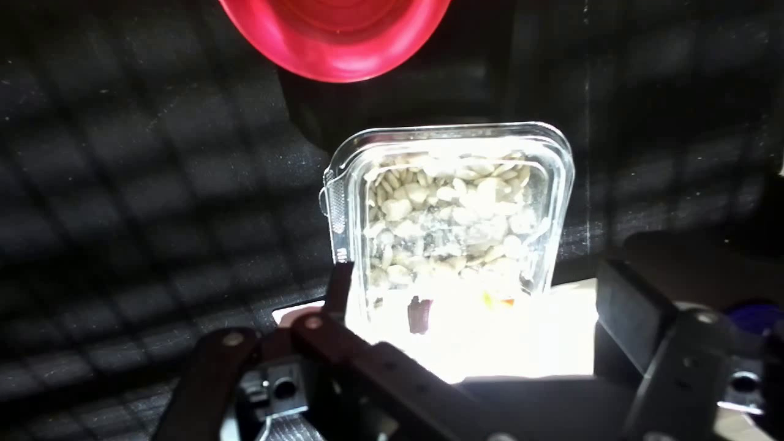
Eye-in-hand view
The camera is 29.5 cm above the table.
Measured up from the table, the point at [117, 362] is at 0.0 cm.
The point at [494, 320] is 6.4 cm above the table.
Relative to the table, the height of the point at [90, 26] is 0.0 cm.
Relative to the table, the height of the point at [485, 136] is 5.5 cm.
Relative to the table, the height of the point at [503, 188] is 5.2 cm.
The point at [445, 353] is 6.1 cm above the table.
